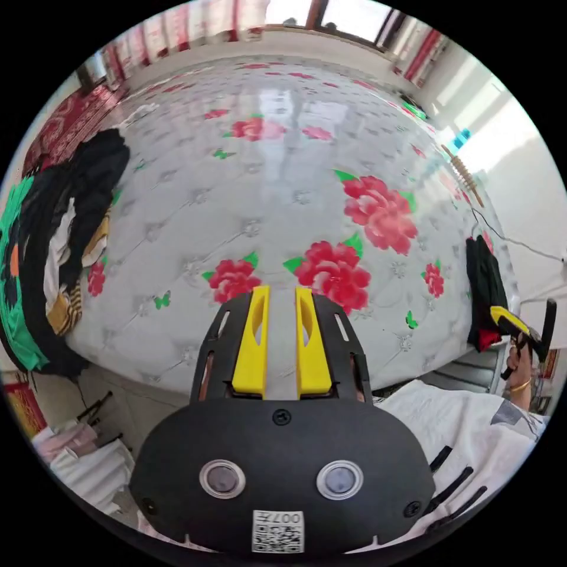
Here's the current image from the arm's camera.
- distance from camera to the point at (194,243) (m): 0.25
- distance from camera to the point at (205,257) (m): 0.25
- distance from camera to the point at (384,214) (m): 0.30
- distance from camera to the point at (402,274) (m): 0.28
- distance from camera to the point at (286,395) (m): 0.23
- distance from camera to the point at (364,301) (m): 0.26
